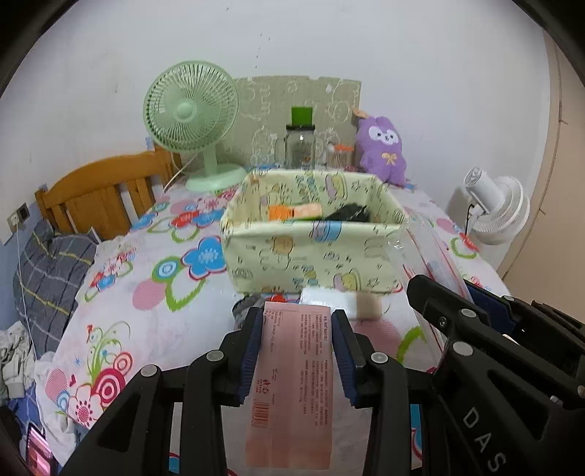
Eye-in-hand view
1. State how much farther from the camera pixel (164, 262) is than pixel (289, 409). Give it in millimetres.
223
2. How far does pixel (152, 337) lie from the point of view of this shot in millimetres?
210
3. Depth estimate for pixel (358, 386), please. Give it in millimetres.
66
4. Give me the depth of pixel (406, 344). Give it in millimetres.
208
